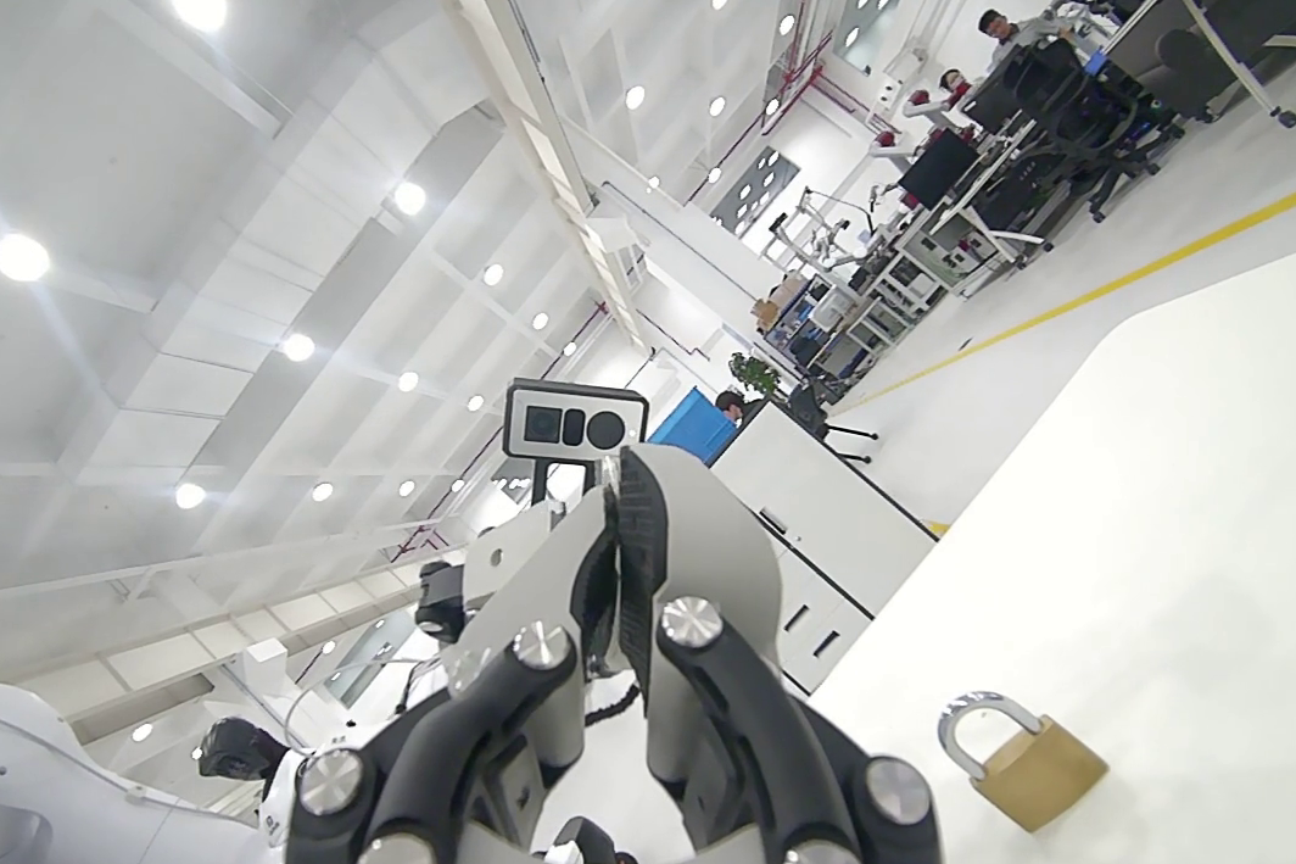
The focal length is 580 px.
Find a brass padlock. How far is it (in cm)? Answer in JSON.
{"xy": [1042, 770], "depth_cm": 23.1}
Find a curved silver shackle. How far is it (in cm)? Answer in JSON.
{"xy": [966, 703], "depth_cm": 24.7}
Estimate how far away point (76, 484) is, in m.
3.69
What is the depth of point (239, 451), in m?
4.70
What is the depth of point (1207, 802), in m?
0.18
